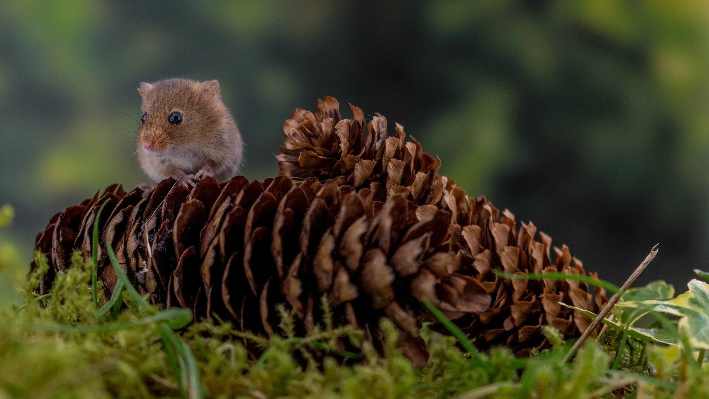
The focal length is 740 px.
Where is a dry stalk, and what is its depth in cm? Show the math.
Pixel: (612, 302)
Endpoints: (564, 361), (657, 244)
Size in pixels = √((657 − 564)² + (361 − 244)²) = 149 px
Real size ≈ 4.9 cm
Distance = focal length × real size ÷ size in pixels = 740 × 4.9 ÷ 149 = 24.3 cm
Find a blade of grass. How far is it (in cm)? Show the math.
Pixel: (162, 316)
Endpoints: (33, 327), (191, 316)
Size in pixels = √((191 − 33)² + (327 − 316)²) = 158 px
Real size ≈ 4.2 cm
Distance = focal length × real size ÷ size in pixels = 740 × 4.2 ÷ 158 = 19.7 cm
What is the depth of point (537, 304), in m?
0.279
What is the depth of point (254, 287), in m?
0.232
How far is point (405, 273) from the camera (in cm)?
22.2
